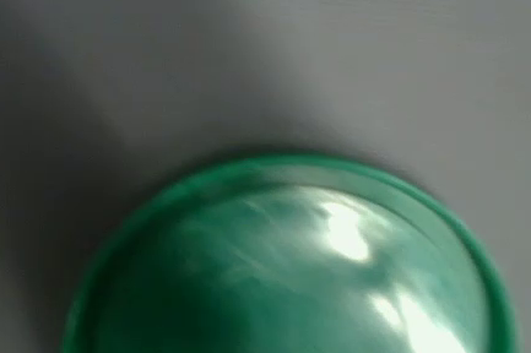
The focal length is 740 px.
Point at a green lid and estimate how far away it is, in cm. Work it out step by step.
Location: (309, 269)
Edges: (66, 328), (513, 350)
Size in the image = √((513 - 66)² + (350 - 328)²) = 448 px
True size ≈ 8.8 cm
Depth = focal length · true size / size in the image = 740 · 8.8 / 448 = 14.5 cm
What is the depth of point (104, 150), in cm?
13.5
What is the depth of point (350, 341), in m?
0.148
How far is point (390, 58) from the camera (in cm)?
12.9
